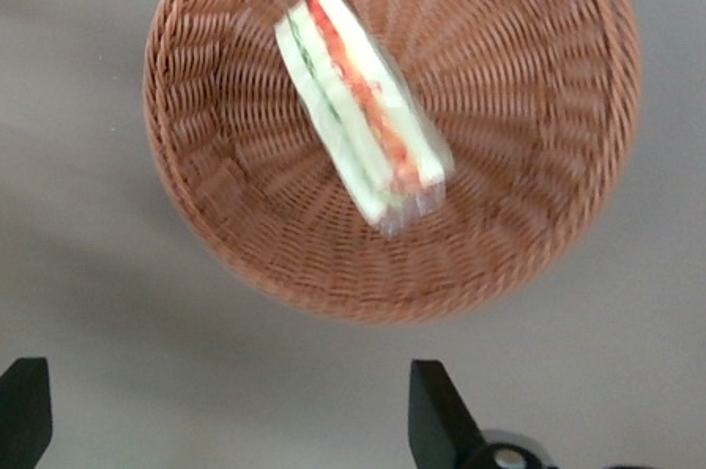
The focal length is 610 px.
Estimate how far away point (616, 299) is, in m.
0.443
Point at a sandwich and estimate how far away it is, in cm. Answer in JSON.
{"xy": [363, 107], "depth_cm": 32.3}
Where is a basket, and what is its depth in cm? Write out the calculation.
Location: (528, 24)
Edges: (145, 81), (639, 81)
Span in the image = 639 - 145 = 494 px
True span ≈ 28.8 cm
Depth = focal length × true span / span in the image = 610 × 28.8 / 494 = 35.6 cm
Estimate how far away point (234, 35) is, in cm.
40.9
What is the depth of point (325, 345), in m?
0.486
